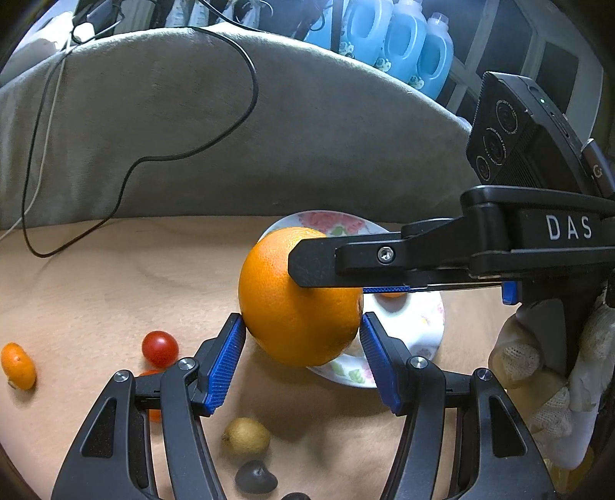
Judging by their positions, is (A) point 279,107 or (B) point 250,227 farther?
(B) point 250,227

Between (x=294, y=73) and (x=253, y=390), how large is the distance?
24.4 cm

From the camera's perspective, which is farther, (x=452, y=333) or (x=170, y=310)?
(x=452, y=333)

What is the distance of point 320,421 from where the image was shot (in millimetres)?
130

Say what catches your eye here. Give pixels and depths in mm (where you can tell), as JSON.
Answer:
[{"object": "large orange", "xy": [285, 307], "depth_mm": 95}, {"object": "plate", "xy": [423, 327], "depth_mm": 183}, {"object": "black cable", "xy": [154, 158]}, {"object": "small mandarin", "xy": [17, 365]}, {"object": "grey cushion", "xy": [269, 134], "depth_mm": 194}, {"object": "yellowish fruit", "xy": [246, 437], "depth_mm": 94}]

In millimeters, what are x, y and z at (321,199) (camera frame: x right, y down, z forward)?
(21, -66, 272)

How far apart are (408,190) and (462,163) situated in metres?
0.11

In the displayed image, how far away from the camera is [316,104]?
7.18 inches

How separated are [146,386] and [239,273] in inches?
5.54

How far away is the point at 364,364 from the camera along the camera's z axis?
0.15 m

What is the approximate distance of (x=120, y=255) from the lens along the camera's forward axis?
6.60 inches

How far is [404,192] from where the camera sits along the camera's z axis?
0.982 feet

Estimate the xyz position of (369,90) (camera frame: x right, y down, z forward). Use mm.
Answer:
(63, -160, 180)

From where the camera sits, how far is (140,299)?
0.15 meters

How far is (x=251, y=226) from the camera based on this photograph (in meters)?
0.24

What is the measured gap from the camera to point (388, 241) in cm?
7.0

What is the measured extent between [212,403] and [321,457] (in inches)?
4.03

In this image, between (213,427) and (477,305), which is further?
(477,305)
